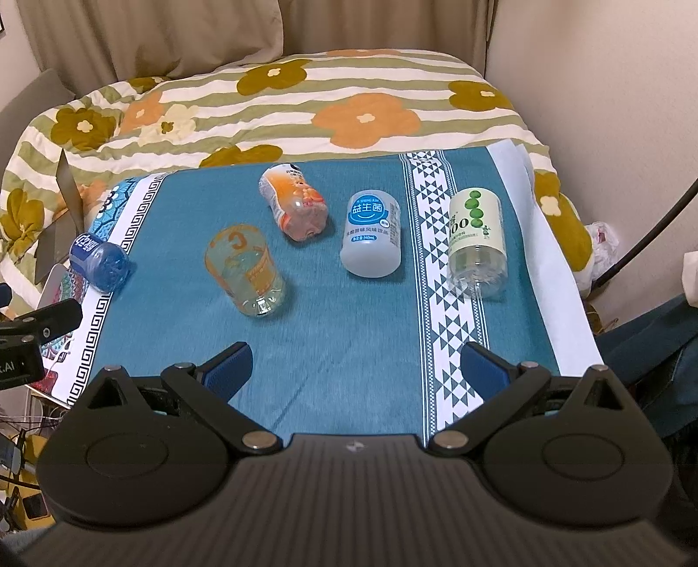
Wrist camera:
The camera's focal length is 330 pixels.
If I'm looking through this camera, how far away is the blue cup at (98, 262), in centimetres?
31.6
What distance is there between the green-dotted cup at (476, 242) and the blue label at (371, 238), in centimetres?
10.1
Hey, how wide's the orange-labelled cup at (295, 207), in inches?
2.1
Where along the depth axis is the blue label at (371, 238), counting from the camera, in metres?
0.305
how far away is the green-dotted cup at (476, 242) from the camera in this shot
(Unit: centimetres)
29.5
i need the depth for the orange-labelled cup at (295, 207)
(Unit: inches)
13.3
